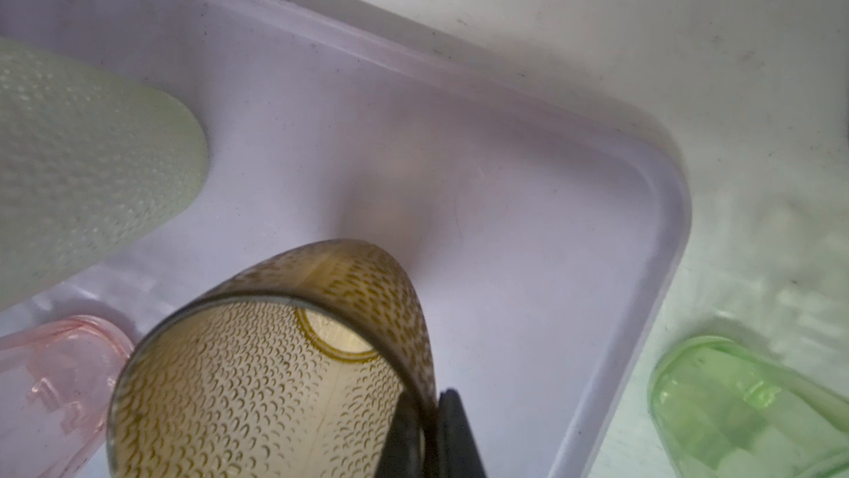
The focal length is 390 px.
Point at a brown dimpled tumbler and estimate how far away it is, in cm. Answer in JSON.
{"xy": [262, 384], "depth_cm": 12.8}
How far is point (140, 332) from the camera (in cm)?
18.9
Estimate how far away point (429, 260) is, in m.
0.176
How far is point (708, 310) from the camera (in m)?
0.178
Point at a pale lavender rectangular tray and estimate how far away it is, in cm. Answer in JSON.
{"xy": [529, 211], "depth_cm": 17.2}
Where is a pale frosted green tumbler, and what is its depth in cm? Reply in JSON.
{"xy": [792, 466], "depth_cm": 11.2}
